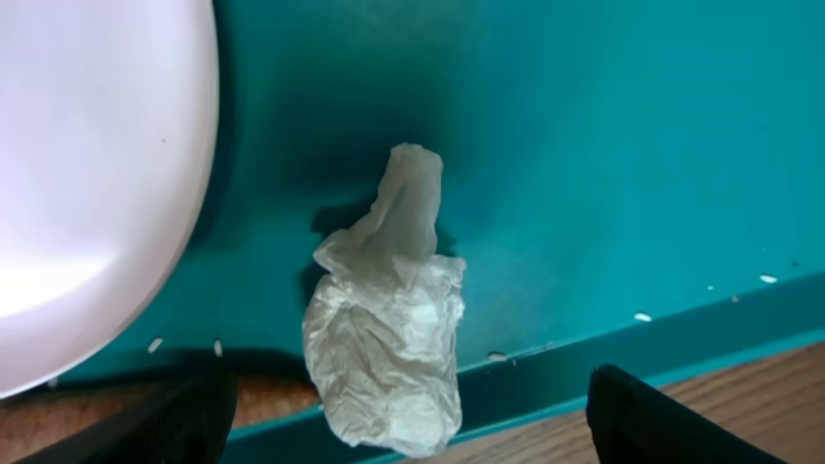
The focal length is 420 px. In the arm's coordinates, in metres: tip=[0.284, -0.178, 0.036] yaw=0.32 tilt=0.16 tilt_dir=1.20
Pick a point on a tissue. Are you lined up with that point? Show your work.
Tissue: pixel (384, 309)
Going straight down, the gripper lands at: (402, 334)
Gap right in the image: about -0.005 m
Gap up in the image: about 0.007 m
Image right, in the arm's axes = (cos(yaw), sin(yaw)) = (cos(0.32), sin(0.32)) = (0.949, 0.315)
Image up, in the arm's axes = (-sin(yaw), cos(yaw)) = (-0.315, 0.949)
Move = gap right * image right + gap up * image up = -0.005 * (0.949, 0.315) + 0.007 * (-0.315, 0.949) = (-0.007, 0.005) m
New position = tip + move = (0.284, -0.178) + (-0.007, 0.005) = (0.277, -0.173) m
Length of the move = sqrt((-0.007)^2 + 0.005^2) = 0.009 m
Lined up (within 0.02 m)? 0.009 < 0.02, so yes
